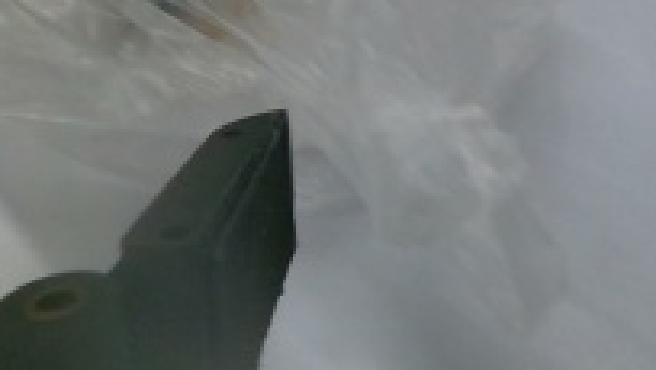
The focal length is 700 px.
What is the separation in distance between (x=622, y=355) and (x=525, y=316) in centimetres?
2.8

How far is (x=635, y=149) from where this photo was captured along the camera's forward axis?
0.224 m

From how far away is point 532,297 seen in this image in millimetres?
200

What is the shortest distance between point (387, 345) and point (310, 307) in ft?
0.090

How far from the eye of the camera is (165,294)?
74 mm

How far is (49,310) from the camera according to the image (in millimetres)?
69

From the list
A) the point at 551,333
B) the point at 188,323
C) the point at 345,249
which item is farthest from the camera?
the point at 345,249

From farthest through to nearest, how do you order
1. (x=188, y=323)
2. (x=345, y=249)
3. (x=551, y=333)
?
(x=345, y=249)
(x=551, y=333)
(x=188, y=323)

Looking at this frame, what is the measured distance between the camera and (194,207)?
79mm

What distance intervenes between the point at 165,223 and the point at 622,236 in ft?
0.548

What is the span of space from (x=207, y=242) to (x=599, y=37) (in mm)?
230

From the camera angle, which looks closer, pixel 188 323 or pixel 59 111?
pixel 188 323

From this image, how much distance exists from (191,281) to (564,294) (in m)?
0.151

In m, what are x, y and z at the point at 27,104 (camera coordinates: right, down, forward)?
(-0.090, -0.025, 0.225)

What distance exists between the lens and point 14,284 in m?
0.248

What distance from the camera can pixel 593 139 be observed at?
0.230 metres

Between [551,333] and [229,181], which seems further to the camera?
[551,333]

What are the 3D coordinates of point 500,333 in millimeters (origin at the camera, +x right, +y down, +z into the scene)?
(49, 42, 197)

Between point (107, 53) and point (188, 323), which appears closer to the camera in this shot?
point (188, 323)

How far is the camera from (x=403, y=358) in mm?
200

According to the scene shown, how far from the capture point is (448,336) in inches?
7.88

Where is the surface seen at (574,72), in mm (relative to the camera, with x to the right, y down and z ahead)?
(93, -42, 252)
